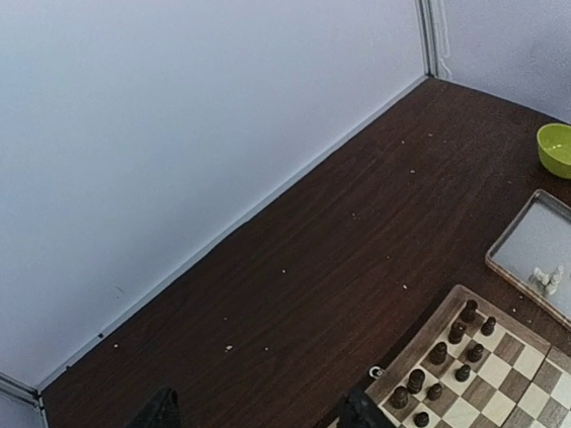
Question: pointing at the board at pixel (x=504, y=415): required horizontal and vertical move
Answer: 25.0 cm right and 18.8 cm down

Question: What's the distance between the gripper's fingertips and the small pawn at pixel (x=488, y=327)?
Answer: 33.4 cm

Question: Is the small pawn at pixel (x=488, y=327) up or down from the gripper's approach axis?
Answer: Down

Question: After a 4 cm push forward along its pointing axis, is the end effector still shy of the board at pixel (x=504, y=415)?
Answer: Yes

